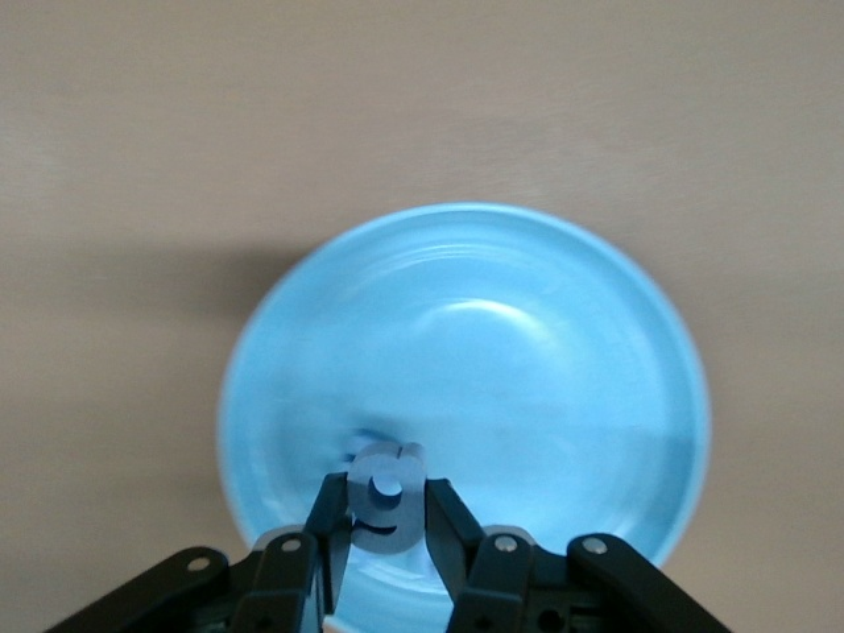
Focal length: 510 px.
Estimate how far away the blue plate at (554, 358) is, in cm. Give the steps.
Physical size ≈ 18.5 cm
Edges: (230, 366), (704, 389)
Apparent size = √((704 − 230)² + (389 − 366)²) = 475 px
Depth = focal length × physical size ÷ apparent size = 510 × 18.5 ÷ 475 = 19.9 cm
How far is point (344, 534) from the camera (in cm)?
14.6
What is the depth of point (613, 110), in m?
0.20
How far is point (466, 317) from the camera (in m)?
0.21
